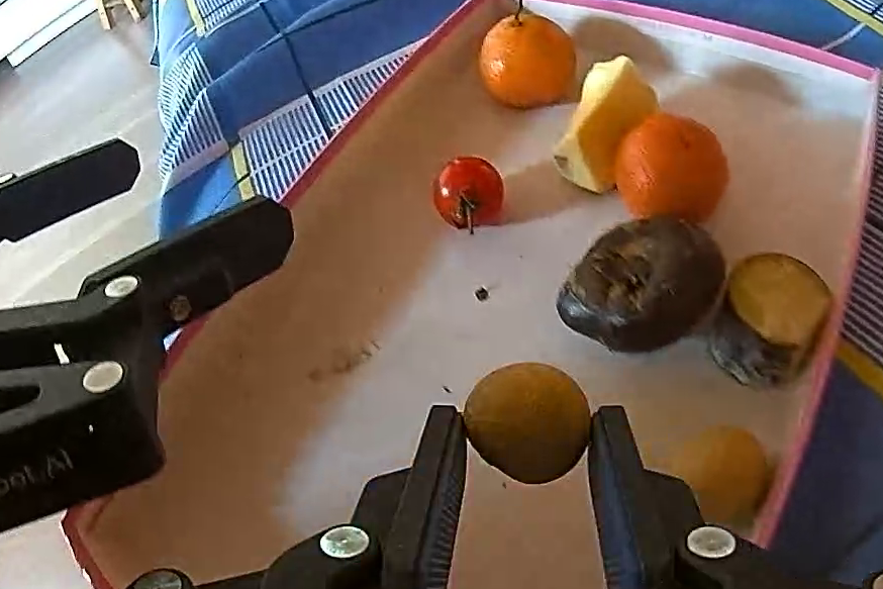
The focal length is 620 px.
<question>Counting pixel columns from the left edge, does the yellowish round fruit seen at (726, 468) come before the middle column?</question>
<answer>no</answer>
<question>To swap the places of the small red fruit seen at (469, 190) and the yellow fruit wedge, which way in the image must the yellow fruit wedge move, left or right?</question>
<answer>left</answer>
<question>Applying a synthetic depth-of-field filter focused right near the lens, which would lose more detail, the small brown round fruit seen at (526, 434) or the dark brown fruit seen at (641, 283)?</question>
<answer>the dark brown fruit</answer>
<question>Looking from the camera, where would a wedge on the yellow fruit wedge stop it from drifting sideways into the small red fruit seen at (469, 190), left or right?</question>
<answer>left</answer>
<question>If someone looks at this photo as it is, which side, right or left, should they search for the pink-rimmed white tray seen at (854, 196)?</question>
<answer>right</answer>
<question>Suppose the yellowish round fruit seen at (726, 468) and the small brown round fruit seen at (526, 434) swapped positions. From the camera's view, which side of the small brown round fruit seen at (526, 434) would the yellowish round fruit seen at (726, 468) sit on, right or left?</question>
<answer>left</answer>
